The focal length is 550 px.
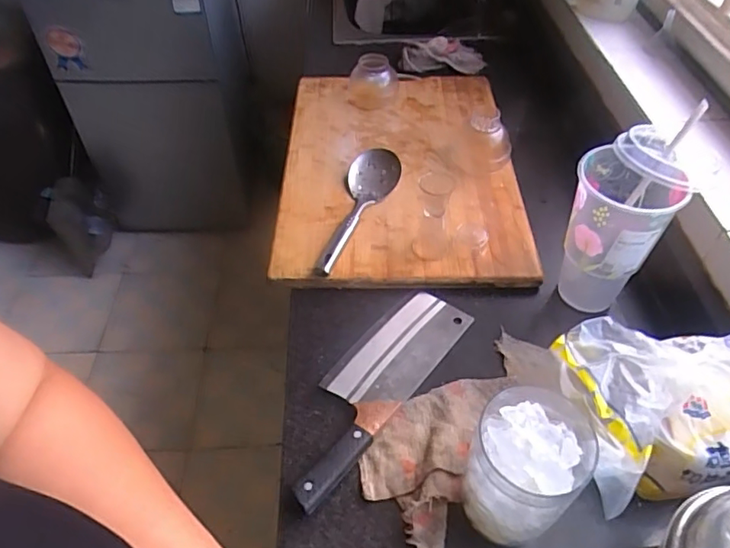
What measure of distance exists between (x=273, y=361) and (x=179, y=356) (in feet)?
0.902

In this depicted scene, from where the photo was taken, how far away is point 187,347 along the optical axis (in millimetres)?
1590

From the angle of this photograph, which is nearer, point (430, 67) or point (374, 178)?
point (374, 178)

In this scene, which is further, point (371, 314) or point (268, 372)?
point (268, 372)

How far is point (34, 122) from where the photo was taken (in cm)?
160.9

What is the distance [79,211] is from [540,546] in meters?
1.724

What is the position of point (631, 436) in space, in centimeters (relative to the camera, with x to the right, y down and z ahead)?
(21.1, 12.9, 43.7)

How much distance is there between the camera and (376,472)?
533mm

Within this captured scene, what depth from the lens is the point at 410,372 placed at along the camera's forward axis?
0.597m

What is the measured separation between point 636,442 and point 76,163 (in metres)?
1.730

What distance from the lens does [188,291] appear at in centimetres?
172.5

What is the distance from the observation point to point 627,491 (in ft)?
1.362

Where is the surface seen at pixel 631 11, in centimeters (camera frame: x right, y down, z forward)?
(45.5, -44.7, 92.7)

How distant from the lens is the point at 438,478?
0.508 meters

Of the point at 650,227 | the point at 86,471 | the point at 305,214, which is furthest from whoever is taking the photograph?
the point at 305,214

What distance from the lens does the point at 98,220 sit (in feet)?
5.842

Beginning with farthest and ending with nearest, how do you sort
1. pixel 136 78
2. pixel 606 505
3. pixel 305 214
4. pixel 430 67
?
pixel 136 78, pixel 430 67, pixel 305 214, pixel 606 505

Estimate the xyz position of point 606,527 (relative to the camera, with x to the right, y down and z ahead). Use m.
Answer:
(0.218, 0.227, 0.497)

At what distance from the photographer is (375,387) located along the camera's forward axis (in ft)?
1.923

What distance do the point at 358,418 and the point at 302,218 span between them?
313mm

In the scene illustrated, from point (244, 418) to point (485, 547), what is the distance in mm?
1156

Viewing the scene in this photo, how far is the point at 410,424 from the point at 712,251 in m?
0.377

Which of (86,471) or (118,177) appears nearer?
(86,471)
